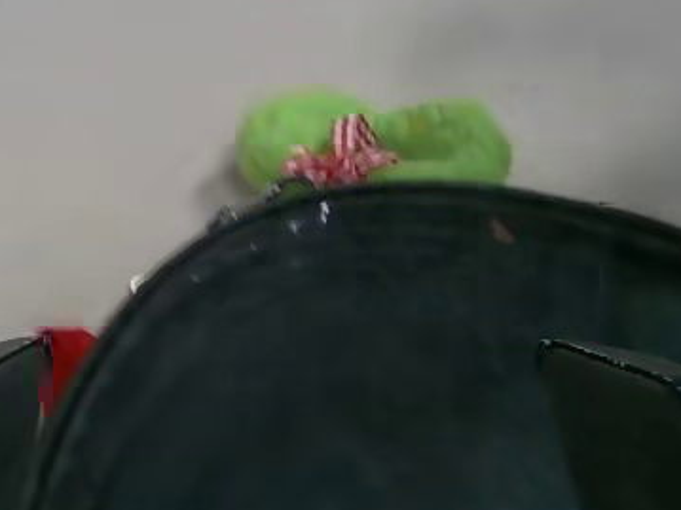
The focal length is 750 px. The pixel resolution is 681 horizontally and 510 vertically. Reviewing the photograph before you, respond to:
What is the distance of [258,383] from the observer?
168 mm

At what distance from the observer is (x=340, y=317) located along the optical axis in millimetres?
184

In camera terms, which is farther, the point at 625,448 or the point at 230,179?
the point at 230,179

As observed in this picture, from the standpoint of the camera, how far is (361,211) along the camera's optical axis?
0.19 m

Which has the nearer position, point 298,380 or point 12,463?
point 12,463

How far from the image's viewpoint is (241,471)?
15.2cm

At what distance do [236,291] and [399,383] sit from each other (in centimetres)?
4.4

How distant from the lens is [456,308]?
19.0cm

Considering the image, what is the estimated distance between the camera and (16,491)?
84mm

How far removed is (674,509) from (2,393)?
7.2cm

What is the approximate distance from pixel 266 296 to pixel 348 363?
0.03m

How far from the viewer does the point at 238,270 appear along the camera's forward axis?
17.8cm

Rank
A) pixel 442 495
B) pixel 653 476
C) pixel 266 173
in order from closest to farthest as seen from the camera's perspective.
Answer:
pixel 653 476
pixel 442 495
pixel 266 173

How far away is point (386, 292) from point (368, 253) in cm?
1.1

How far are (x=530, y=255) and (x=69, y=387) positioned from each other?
0.12 metres

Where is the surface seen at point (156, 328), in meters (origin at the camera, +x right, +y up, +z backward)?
(-0.042, -0.017, -0.165)

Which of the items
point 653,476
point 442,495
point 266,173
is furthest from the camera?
point 266,173

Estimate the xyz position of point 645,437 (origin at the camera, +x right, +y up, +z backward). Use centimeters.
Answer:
(3.2, -2.0, -8.3)

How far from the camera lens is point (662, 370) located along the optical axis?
8.6cm

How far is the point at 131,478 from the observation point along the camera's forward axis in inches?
5.57

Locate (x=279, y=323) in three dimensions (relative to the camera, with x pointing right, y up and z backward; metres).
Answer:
(-0.015, -0.017, -0.178)

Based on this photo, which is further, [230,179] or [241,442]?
[230,179]

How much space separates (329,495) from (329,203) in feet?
0.23
